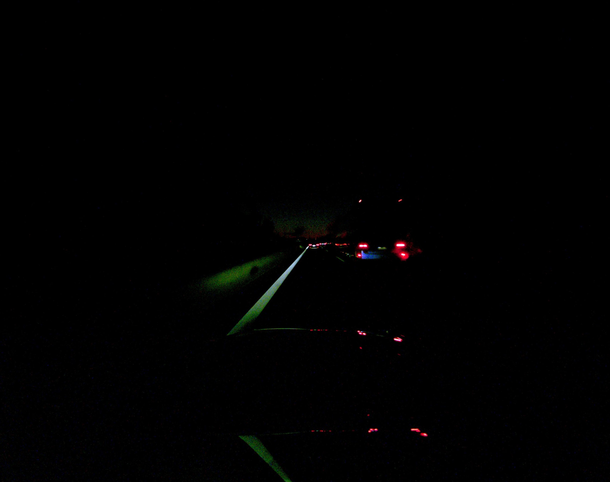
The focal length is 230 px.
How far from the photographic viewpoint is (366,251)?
38.9ft

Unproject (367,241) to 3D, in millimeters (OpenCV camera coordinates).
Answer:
(3057, 87, 11877)

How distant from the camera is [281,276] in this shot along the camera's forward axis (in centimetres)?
982

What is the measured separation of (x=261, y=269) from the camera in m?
11.0

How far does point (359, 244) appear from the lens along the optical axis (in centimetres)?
1321

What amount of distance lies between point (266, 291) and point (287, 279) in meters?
2.10

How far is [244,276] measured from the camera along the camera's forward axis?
8.39m

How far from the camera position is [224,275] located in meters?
6.73

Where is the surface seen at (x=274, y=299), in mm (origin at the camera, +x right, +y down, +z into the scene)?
(-917, 1529, 5934)

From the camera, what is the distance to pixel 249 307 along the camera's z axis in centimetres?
510

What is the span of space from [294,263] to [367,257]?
527 centimetres

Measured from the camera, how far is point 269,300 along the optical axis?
5.77 metres

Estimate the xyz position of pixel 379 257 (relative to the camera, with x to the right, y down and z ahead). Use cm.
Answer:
(363, 93, 1188)

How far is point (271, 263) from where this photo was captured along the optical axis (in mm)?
13642
